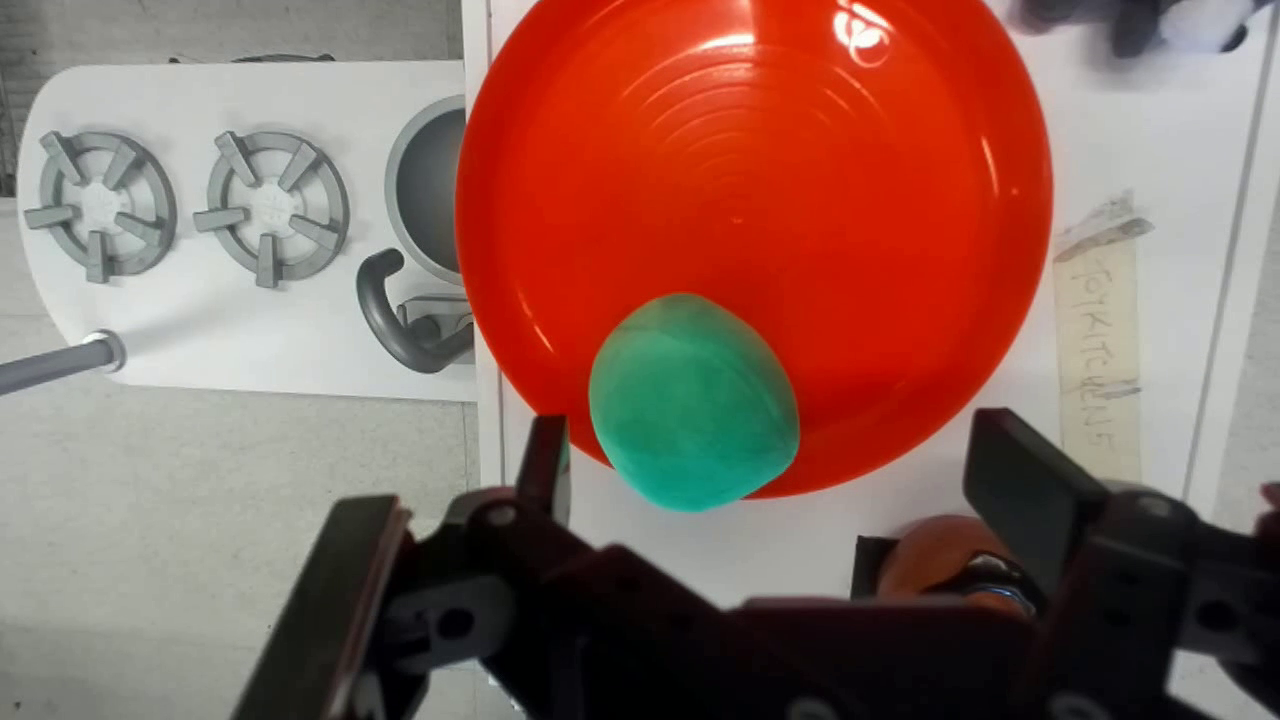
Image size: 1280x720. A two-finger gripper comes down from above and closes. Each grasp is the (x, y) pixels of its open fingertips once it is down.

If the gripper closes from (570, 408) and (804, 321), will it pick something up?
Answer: Yes

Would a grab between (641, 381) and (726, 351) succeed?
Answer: No

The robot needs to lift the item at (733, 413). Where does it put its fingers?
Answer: [[562, 357], [834, 427]]

